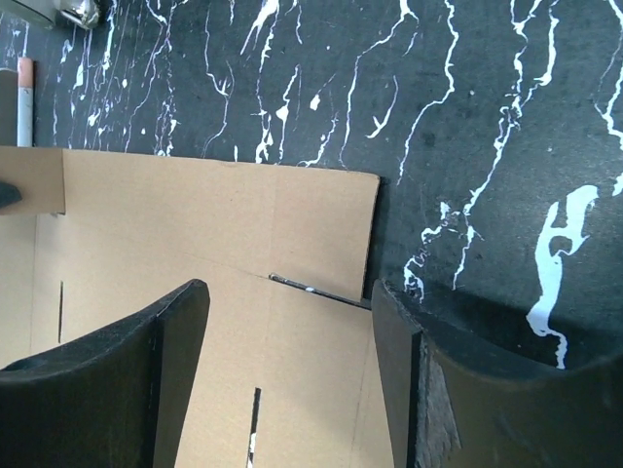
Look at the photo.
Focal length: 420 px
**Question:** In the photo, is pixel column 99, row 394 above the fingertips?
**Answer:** No.

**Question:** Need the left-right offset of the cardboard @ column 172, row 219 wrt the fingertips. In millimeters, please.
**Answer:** My estimate is 80 millimeters left.

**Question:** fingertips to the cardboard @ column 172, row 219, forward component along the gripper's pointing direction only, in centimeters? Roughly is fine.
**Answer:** Something like 11 centimeters.

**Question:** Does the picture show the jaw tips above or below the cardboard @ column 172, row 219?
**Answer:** In the picture, the jaw tips are below the cardboard @ column 172, row 219.

